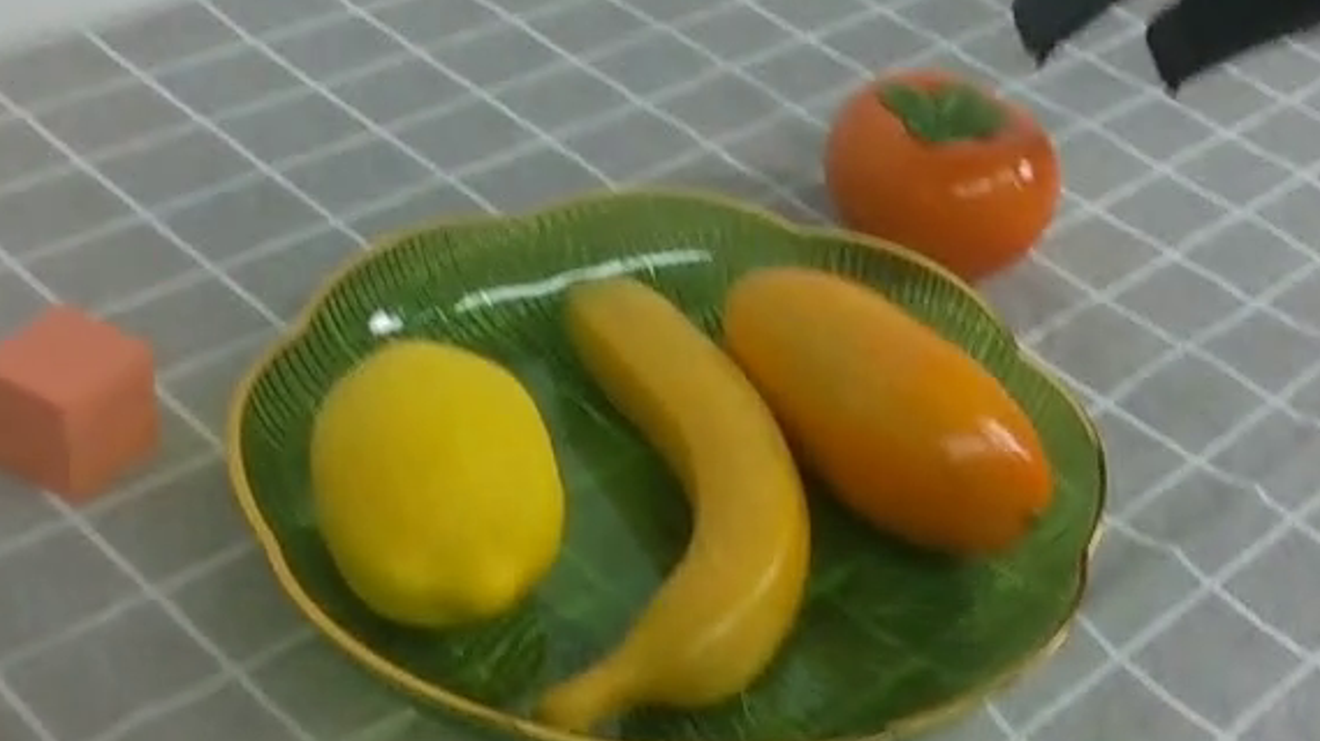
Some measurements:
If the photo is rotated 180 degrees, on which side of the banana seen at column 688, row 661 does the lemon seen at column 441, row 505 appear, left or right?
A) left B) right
B
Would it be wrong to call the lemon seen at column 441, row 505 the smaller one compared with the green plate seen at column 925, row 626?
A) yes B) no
B
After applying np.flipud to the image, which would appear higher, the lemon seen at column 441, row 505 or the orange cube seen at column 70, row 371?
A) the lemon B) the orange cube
A
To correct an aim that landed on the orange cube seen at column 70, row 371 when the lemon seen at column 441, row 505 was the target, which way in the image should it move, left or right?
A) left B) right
B
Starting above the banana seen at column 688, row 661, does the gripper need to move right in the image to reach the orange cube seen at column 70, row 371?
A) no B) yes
A
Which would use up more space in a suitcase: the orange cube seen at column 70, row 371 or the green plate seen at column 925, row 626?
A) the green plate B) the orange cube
A
